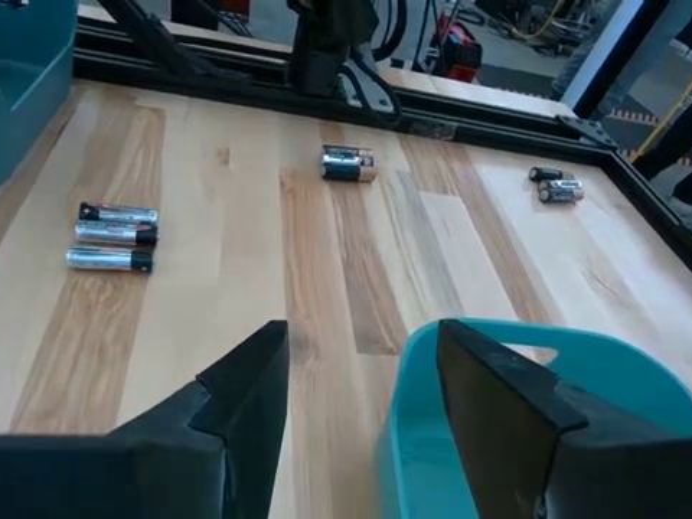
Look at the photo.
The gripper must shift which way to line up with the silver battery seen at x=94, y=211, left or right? left
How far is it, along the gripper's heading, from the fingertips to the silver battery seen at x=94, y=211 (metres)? 0.201 metres
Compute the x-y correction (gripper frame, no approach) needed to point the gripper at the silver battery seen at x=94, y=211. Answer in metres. left by 0.156 metres, then down by 0.020 metres
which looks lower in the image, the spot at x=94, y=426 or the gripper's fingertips the spot at x=94, y=426
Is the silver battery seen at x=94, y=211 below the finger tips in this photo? no
